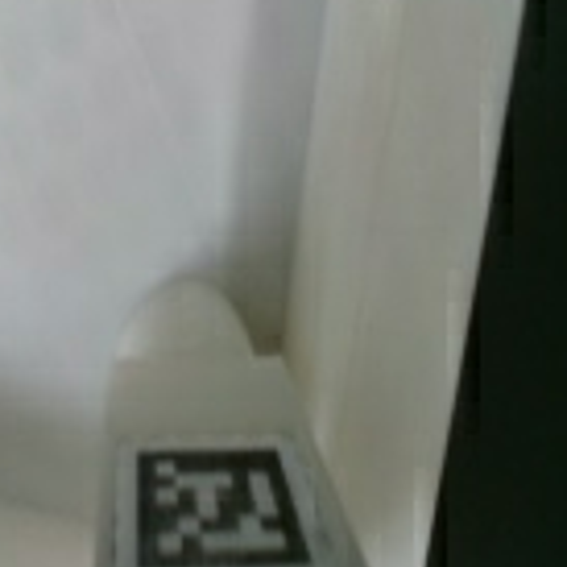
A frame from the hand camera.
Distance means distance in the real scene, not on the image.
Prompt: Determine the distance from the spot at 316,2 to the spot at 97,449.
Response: 7.1 centimetres

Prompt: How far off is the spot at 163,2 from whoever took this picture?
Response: 13.0 centimetres

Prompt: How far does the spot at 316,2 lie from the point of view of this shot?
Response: 13.6 centimetres

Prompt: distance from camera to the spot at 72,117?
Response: 12.9 centimetres

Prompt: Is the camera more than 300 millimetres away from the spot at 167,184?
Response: no

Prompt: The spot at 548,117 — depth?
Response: 15.0 centimetres

